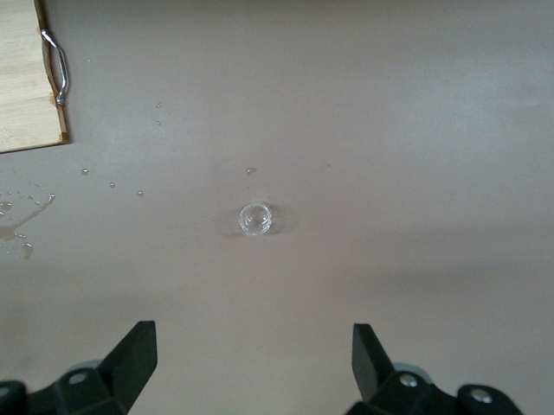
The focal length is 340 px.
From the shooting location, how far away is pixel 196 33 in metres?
0.534

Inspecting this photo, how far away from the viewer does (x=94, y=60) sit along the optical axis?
0.545m

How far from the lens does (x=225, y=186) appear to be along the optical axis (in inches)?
22.19

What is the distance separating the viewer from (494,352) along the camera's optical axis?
586 mm

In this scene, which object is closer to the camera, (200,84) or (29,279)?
(200,84)

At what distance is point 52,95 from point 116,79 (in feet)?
0.342

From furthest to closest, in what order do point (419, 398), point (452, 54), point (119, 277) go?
point (119, 277) → point (452, 54) → point (419, 398)

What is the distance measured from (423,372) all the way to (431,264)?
0.650ft

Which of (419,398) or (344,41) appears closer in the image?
(419,398)

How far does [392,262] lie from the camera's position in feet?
1.876

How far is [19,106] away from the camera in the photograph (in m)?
0.541

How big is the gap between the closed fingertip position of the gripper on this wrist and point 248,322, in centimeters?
45.4

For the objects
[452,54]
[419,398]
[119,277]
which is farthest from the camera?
[119,277]

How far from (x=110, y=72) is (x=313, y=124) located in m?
0.345

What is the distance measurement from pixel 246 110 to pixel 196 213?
19.1 centimetres

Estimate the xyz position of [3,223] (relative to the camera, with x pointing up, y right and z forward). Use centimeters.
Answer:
(-2.6, -48.5, 58.4)

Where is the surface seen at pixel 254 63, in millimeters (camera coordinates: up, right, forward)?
(234, -41, 537)

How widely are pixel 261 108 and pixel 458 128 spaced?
0.321 meters

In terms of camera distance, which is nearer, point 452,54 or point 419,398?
point 419,398

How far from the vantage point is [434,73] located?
53.1 centimetres

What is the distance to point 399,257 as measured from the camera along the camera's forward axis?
0.570 metres

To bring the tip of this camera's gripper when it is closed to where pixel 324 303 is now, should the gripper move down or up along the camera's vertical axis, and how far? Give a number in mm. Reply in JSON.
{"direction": "down", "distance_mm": 106}

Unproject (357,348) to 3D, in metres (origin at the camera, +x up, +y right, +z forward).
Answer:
(-0.063, 0.035, 0.151)

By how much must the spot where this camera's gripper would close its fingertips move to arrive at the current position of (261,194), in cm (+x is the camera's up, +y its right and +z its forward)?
(8.3, -1.8, 40.0)

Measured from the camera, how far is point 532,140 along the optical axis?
540 millimetres

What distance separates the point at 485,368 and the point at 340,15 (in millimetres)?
653

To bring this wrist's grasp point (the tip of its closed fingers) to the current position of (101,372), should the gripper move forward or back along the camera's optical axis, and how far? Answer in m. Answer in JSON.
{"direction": "back", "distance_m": 0.051}
